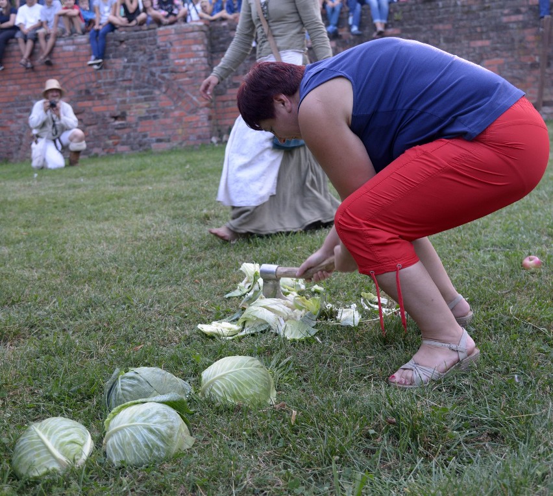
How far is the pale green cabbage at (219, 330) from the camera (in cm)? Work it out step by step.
Edges: (197, 326), (241, 330)
Actual size: about 21.8 cm
Apparent size = sqrt((241 - 197)^2 + (330 - 326)^2) = 44 px
Focal length: about 580 px
Depth = focal length * actual size / apparent size = 580 * 21.8 / 44 = 287.4 cm
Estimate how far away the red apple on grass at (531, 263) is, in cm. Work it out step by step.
Edges: (521, 262), (541, 262)
Actual size: about 11.7 cm
Apparent size = 541 - 521 = 20 px
Depth = focal length * actual size / apparent size = 580 * 11.7 / 20 = 339.3 cm
